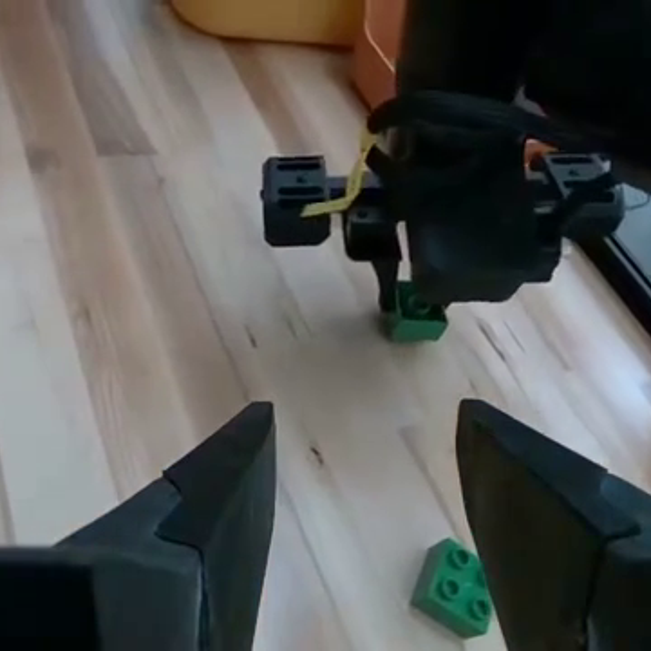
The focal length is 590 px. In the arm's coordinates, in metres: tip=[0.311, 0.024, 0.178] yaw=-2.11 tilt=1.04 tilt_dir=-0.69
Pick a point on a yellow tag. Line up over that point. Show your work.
Yellow tag: at (322, 208)
Where the gripper would land: (221, 627)
Offset right in the picture ≈ 0.019 m
Offset up in the picture ≈ 0.167 m
Picture right, in the arm's axes = (cos(yaw), sin(yaw)) = (cos(-2.11), sin(-2.11)) = (-0.513, -0.858)
Picture up, in the arm's axes = (-sin(yaw), cos(yaw)) = (0.858, -0.513)
Move = offset right * picture right + offset up * picture up = 0.019 * (-0.513, -0.858) + 0.167 * (0.858, -0.513) = (0.134, -0.102) m
New position = tip + move = (0.311, 0.024) + (0.134, -0.102) = (0.445, -0.078) m
Distance to move = sqrt(0.134^2 + (-0.102)^2) = 0.168 m
Lined up before the move (within 0.02 m)? 0.168 >= 0.02, so no
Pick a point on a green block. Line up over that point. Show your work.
Green block: at (415, 322)
Where the gripper would land: (221, 627)
Offset right in the picture ≈ 0.098 m
Offset up in the picture ≈ 0.171 m
Picture right, in the arm's axes = (cos(yaw), sin(yaw)) = (cos(-2.11), sin(-2.11)) = (-0.513, -0.858)
Picture up, in the arm's axes = (-sin(yaw), cos(yaw)) = (0.858, -0.513)
Move = offset right * picture right + offset up * picture up = 0.098 * (-0.513, -0.858) + 0.171 * (0.858, -0.513) = (0.096, -0.172) m
New position = tip + move = (0.311, 0.024) + (0.096, -0.172) = (0.407, -0.148) m
Distance to move = sqrt(0.096^2 + (-0.172)^2) = 0.197 m
Lined up before the move (within 0.02 m)? 0.197 >= 0.02, so no
